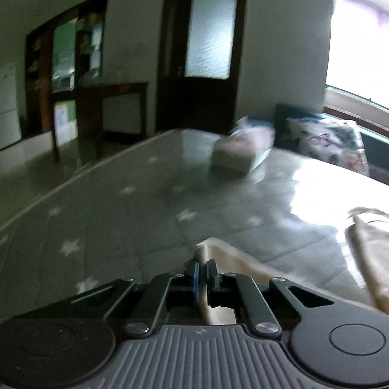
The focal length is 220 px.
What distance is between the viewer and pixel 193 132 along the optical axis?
638mm

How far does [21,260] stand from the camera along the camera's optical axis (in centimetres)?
19.2

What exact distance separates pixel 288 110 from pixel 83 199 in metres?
1.768

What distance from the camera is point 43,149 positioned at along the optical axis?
262.2cm

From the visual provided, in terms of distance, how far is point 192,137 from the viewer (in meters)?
0.593

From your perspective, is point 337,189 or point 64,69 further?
point 64,69

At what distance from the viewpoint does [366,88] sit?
1.818 m

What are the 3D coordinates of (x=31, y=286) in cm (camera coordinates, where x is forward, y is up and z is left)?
(16.5, -8.8, 16.5)

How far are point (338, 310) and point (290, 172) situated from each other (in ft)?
1.395

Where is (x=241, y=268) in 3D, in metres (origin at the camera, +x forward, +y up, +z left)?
(0.194, -0.068, -0.043)

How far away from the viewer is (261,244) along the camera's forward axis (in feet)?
0.809

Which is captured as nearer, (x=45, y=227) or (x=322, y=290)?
(x=322, y=290)

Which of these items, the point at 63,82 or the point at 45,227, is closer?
the point at 45,227

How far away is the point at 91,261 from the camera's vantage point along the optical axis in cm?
20.6

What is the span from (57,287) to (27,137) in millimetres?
4459

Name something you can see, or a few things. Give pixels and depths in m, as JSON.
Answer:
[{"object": "cream garment", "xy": [230, 260], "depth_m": 0.203}]

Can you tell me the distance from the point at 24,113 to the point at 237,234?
15.405 ft

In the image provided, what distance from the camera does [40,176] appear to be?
191.6cm
